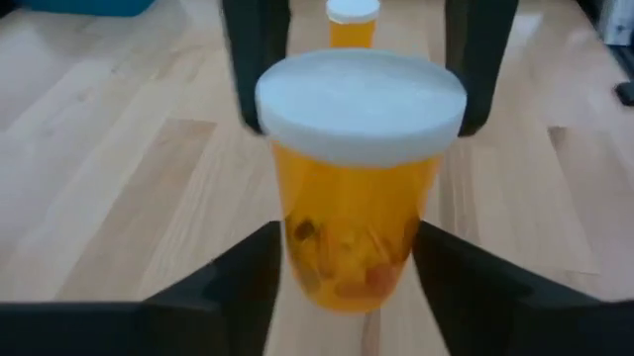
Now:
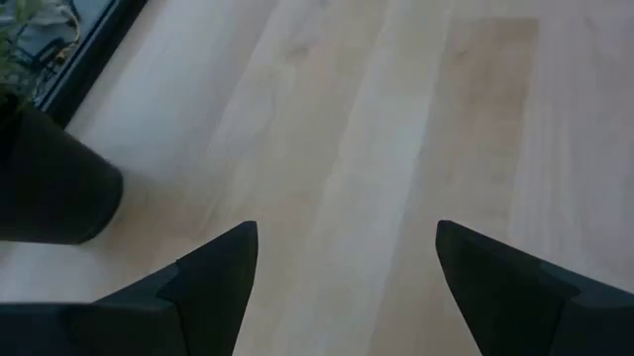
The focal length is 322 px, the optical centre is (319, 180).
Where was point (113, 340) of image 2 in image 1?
on the gripper
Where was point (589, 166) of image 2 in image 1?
[212, 217]
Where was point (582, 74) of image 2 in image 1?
[228, 159]
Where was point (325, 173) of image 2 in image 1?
[27, 230]
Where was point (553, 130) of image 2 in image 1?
[200, 193]
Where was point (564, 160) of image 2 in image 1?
[199, 213]
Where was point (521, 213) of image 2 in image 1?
[161, 250]
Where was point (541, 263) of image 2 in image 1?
on the gripper
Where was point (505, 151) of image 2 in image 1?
[166, 208]
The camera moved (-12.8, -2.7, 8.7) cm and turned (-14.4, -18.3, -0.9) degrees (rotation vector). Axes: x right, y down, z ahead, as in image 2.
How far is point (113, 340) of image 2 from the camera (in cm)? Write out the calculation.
Same point in image 1: it moves with the camera, so can't triangulate
Estimated depth ≈ 4.3 cm
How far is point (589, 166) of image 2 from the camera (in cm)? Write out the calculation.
Same point in image 1: (212, 217)
Lens distortion: small
Without the rotation = (212, 217) rotated by (14.4, 18.3, 0.9) degrees = (319, 134)
Shift in x = 319 - 589 = -270 px
Pixels from centre = 319 - 319 = 0 px
Depth = (focal length * move right - pixels from centre * move ahead) / shift = (322 * (-12.8) - 0 * 8.7) / (-270) = (-4121.6 - 0) / (-270) = -4121.6 / (-270) = 15.3 cm
